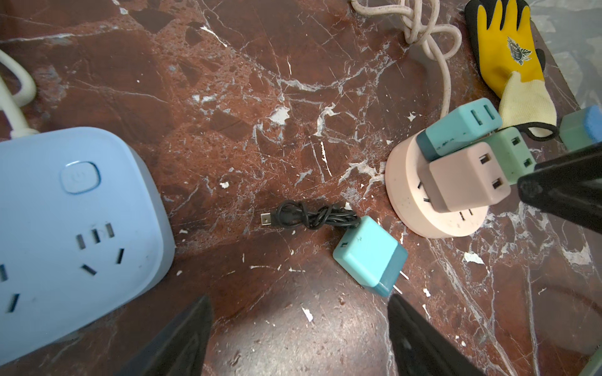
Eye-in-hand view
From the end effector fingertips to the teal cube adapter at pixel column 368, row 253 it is three inches.
